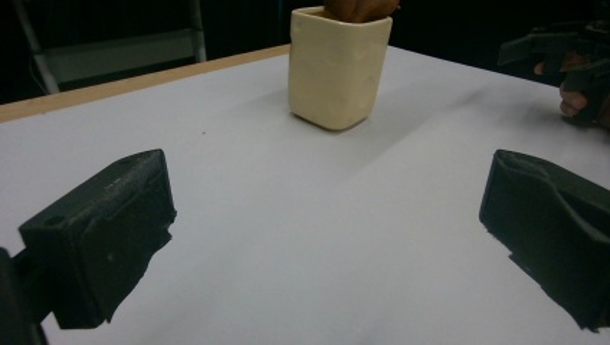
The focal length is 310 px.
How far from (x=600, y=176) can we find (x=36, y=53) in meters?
1.763

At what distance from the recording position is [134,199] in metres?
0.066

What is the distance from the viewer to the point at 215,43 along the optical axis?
7.391 feet

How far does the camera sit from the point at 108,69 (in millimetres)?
1540

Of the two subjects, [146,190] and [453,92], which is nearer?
[146,190]

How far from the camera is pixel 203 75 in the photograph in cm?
45.3

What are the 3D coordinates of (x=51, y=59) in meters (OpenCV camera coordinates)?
(-1.114, -0.497, 1.358)

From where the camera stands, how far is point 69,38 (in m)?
1.497

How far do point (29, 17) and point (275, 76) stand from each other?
4.515ft

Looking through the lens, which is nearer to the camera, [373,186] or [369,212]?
[369,212]

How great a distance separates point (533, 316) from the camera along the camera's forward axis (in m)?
0.182

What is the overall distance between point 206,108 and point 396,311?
296 millimetres

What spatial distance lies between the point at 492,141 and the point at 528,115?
116mm

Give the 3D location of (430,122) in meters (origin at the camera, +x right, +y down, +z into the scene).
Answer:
(0.153, -0.061, 0.379)

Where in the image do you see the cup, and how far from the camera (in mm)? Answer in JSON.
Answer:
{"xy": [338, 66], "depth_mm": 293}

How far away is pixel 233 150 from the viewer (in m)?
0.299

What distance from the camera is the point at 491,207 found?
7.7 cm
